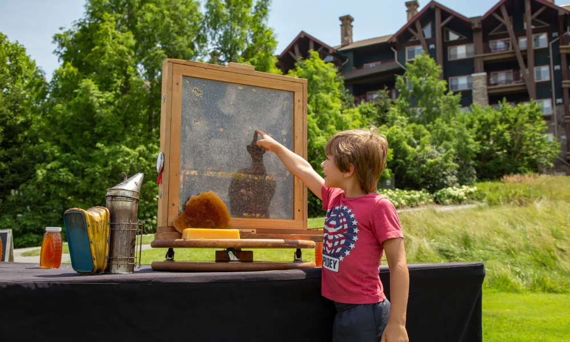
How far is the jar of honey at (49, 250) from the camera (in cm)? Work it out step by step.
Edges: (52, 227), (49, 268)
Actual size: about 25.9 cm
Size in the image = sqrt((52 - 49)^2 + (268 - 227)^2) = 41 px
Focal length: about 490 px
Depth = focal length * actual size / size in the image = 490 * 25.9 / 41 = 309.5 cm
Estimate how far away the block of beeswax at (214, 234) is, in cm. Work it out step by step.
Edges: (182, 233), (239, 233)
Actual size: about 30.2 cm
Size in the image = 239 - 182 = 57 px
Depth = focal length * actual size / size in the image = 490 * 30.2 / 57 = 259.6 cm
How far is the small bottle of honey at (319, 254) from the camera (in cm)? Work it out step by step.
Edges: (318, 242), (318, 267)
Actual size: about 16.5 cm
Size in the image = 267 - 242 = 25 px
Depth = focal length * actual size / size in the image = 490 * 16.5 / 25 = 323.4 cm
